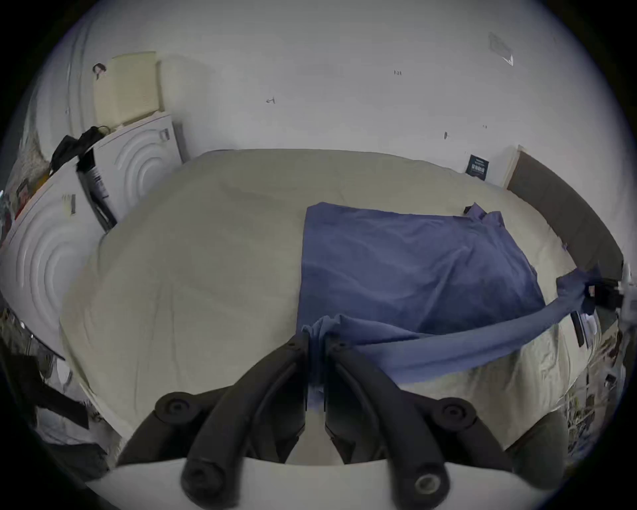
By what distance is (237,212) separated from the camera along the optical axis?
418 mm

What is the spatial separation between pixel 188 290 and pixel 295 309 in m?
0.19

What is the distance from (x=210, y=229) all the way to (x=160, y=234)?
0.16 meters

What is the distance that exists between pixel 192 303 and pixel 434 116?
1259 mm

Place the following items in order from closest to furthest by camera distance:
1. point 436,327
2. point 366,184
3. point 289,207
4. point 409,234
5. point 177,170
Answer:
point 436,327, point 409,234, point 289,207, point 366,184, point 177,170

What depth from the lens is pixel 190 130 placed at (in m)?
0.84

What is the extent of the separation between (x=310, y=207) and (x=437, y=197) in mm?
438

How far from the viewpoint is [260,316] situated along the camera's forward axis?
0.25 m

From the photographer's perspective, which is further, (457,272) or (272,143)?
(272,143)

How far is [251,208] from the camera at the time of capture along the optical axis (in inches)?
17.00

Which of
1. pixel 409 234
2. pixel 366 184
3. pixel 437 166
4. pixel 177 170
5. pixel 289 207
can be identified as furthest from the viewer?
pixel 437 166

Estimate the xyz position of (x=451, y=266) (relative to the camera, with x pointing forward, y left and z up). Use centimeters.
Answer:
(29.7, -24.8, -2.0)

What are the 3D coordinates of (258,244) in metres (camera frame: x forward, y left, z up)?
(0.344, 0.115, 0.022)

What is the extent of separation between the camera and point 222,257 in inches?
12.67

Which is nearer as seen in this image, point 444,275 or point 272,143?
point 444,275

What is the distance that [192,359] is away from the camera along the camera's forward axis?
0.649ft

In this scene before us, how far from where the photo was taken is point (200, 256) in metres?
0.32

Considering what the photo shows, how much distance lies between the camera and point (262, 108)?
0.78 m

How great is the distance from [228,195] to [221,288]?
0.32 meters

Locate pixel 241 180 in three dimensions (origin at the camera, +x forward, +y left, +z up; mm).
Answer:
(556, 255, 247)

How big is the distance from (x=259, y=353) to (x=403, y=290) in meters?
0.23

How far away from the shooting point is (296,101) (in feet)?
2.47

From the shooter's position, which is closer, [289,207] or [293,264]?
[293,264]
